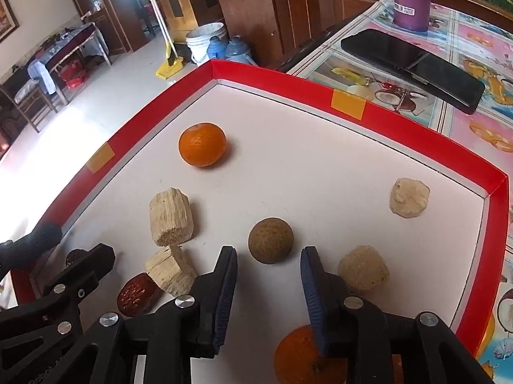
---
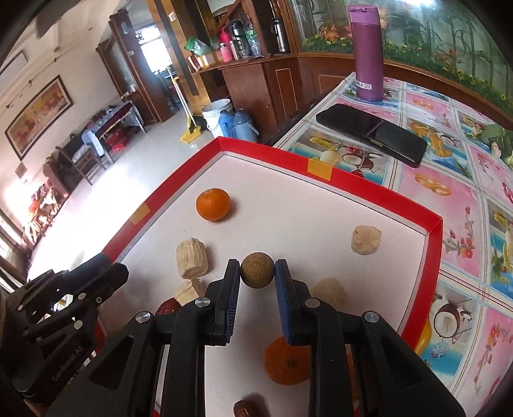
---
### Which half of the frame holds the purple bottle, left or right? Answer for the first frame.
right

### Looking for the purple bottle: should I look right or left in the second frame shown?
right

